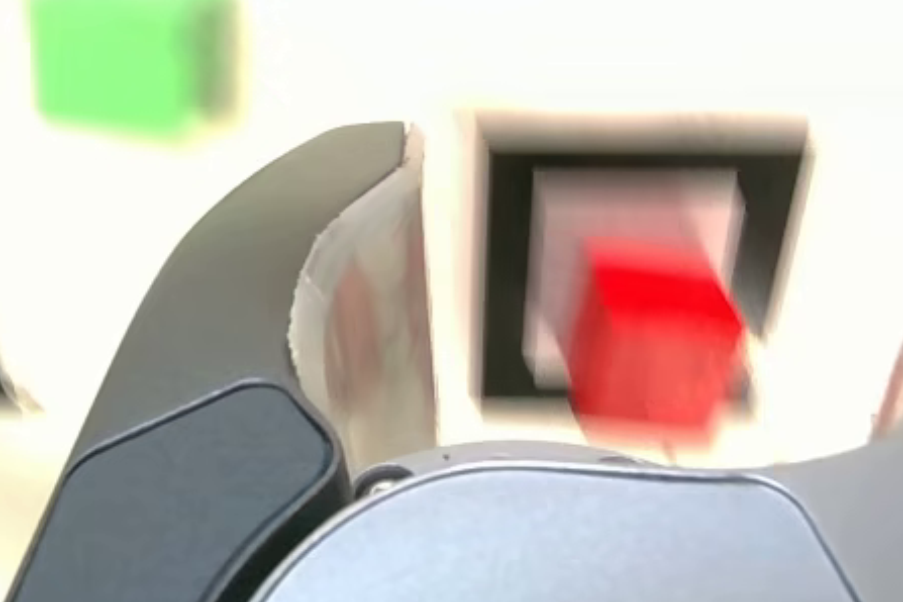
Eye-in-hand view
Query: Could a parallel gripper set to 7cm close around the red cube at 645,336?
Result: yes
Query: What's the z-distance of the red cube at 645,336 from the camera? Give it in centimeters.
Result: 21.7cm
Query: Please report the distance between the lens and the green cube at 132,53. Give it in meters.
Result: 0.183m
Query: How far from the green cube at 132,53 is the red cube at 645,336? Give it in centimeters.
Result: 15.2cm
